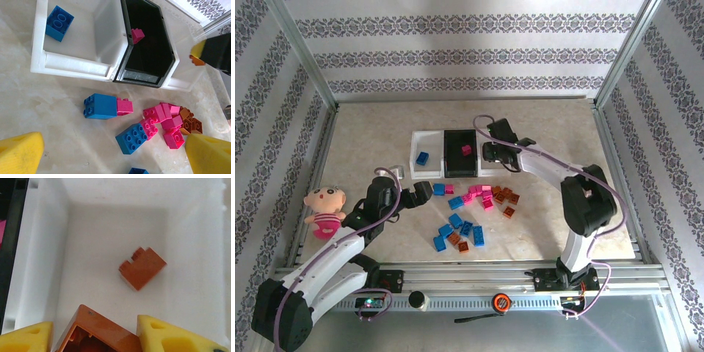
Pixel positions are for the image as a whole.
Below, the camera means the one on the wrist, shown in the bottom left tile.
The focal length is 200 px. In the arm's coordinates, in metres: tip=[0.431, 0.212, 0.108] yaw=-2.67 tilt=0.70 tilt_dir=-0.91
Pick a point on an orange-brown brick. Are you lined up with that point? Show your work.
Orange-brown brick: pixel (97, 346)
Where the gripper would land if lowered straight down: (88, 329)
Offset right in the picture ≈ 0.006 m
Offset up in the picture ≈ -0.004 m
Picture right, in the arm's axes = (cos(yaw), sin(yaw)) = (cos(-2.67), sin(-2.67)) = (-0.891, -0.454)
Picture up, in the arm's axes = (-sin(yaw), cos(yaw)) = (0.454, -0.891)
Move = offset right * picture right + offset up * picture up = 0.006 * (-0.891, -0.454) + (-0.004) * (0.454, -0.891) = (-0.007, 0.001) m
New position = tip + move = (0.431, 0.212) + (-0.007, 0.001) = (0.424, 0.213) m
Length of the move = sqrt((-0.007)^2 + 0.001^2) = 0.007 m
Lined up (within 0.02 m)? 0.007 < 0.02, so yes
